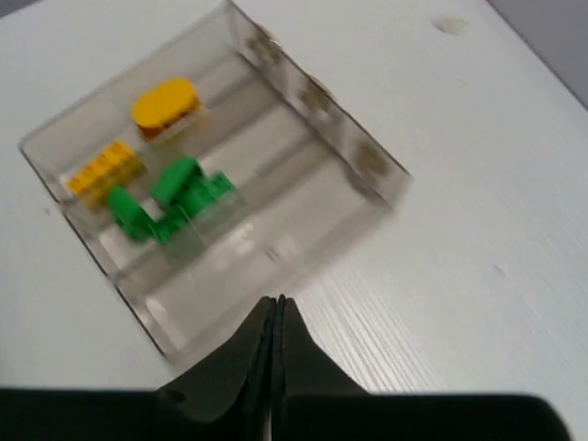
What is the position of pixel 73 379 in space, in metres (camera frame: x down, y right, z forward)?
(0.132, -0.182, 0.390)

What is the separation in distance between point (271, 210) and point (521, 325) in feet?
0.765

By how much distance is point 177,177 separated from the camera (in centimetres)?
41.7

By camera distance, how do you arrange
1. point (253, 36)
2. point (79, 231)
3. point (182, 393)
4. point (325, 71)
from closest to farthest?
point (182, 393), point (79, 231), point (253, 36), point (325, 71)

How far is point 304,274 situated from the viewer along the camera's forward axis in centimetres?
41.4

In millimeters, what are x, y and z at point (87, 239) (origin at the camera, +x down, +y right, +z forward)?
(17, -187, 438)

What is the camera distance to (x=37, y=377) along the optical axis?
0.392 metres

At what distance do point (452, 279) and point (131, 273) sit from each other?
0.278 m

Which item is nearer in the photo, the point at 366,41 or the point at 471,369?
the point at 471,369

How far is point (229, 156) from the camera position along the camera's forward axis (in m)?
0.463

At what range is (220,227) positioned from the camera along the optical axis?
0.436 m

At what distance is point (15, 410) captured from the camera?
3.2 centimetres

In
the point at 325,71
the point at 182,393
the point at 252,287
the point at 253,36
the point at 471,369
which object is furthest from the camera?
the point at 325,71

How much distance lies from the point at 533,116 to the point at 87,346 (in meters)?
0.455

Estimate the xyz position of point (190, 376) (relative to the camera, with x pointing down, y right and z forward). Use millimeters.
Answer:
(28, -19, 86)

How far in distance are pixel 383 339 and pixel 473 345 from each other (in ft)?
0.238

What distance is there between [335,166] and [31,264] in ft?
0.950

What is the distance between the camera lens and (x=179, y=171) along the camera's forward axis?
0.420 metres

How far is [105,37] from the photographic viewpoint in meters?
0.531

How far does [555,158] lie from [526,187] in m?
0.041

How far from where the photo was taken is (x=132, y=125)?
48.3 cm

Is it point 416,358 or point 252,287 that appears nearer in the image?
point 416,358
